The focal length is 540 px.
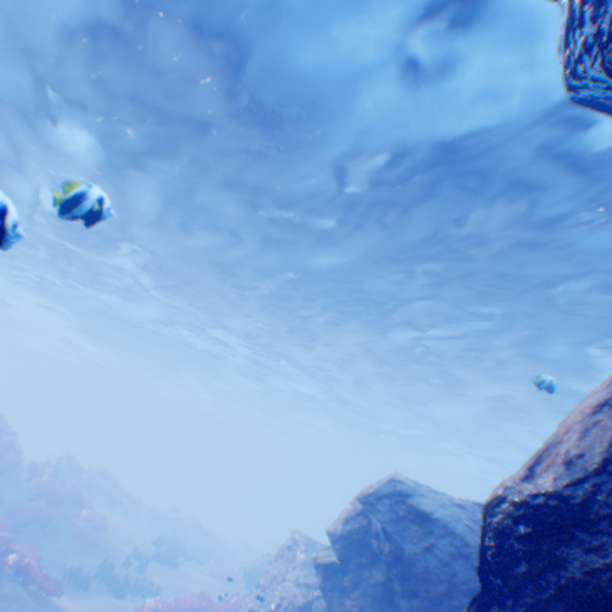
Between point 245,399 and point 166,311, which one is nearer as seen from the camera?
point 166,311

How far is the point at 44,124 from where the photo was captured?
1588 centimetres

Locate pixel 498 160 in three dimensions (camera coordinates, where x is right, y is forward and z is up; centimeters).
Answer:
(421, 1290, 320)

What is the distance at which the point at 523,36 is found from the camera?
32.6 feet

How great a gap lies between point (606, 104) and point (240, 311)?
2336 cm

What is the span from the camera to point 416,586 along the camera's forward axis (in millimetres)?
8313

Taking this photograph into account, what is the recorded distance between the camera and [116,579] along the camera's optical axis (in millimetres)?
19840

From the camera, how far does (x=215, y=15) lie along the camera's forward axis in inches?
428

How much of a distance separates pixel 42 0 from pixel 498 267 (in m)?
14.0

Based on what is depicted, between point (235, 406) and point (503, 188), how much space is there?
52261mm

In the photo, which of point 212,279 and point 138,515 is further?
point 138,515

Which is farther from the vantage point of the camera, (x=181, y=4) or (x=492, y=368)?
(x=492, y=368)

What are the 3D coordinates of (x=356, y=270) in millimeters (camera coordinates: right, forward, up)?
(1694, 19965, 1190)

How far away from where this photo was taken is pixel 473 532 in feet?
27.6

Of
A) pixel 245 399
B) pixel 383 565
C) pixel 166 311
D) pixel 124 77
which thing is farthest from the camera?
pixel 245 399

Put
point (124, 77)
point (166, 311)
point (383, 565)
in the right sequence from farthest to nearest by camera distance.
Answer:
1. point (166, 311)
2. point (124, 77)
3. point (383, 565)

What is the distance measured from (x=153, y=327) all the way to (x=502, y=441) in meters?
26.7

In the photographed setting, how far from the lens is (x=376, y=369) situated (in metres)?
31.5

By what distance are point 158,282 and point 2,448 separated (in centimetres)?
1068

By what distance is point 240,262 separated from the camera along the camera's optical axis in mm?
21895

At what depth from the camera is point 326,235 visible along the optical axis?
18066 mm

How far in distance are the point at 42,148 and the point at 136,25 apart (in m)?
7.62

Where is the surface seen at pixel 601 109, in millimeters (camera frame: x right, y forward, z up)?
(2791, 5700, 1855)
